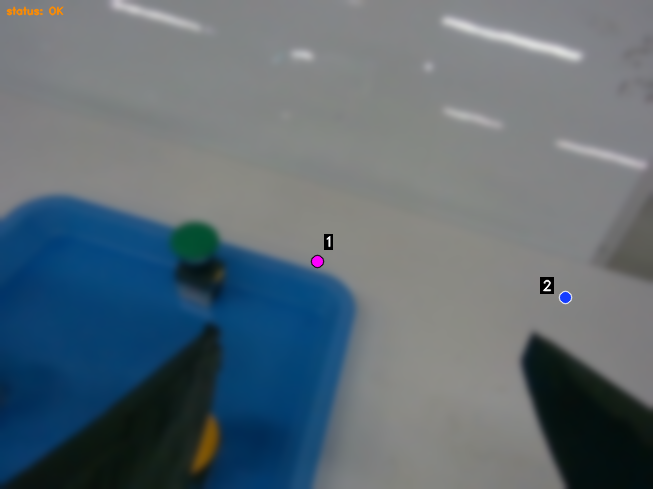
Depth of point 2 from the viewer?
Depth: 17.9 in.
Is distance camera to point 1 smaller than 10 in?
No.
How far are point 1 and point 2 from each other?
~11.1 in
